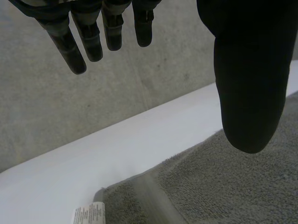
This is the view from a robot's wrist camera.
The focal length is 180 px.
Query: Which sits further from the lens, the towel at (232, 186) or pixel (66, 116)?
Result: Pixel (66, 116)
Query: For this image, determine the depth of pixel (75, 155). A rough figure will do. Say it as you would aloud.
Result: Fifty-one centimetres
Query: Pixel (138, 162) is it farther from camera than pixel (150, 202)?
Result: Yep
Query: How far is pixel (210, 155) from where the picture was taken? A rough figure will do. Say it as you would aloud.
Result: Thirty-one centimetres
